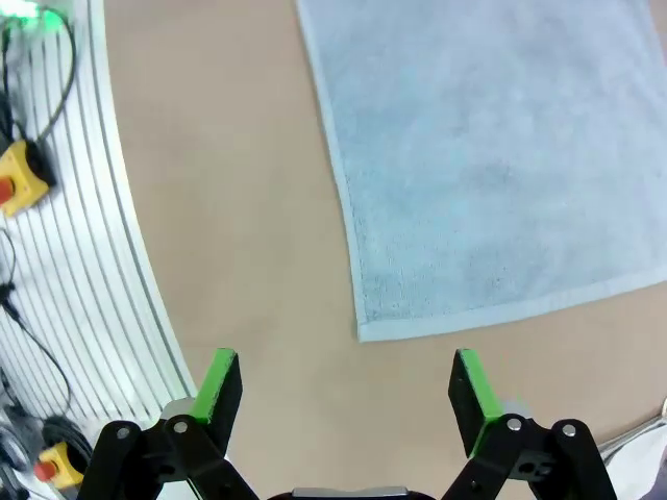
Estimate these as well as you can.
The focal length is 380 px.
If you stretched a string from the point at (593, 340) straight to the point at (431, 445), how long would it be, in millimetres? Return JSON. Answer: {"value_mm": 186}
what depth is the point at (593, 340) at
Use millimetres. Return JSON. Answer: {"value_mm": 294}
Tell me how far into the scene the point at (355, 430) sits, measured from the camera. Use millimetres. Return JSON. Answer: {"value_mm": 322}
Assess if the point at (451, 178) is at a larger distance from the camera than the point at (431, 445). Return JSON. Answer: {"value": false}
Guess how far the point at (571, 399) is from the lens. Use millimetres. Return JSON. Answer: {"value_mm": 313}
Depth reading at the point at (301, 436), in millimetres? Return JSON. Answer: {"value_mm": 326}
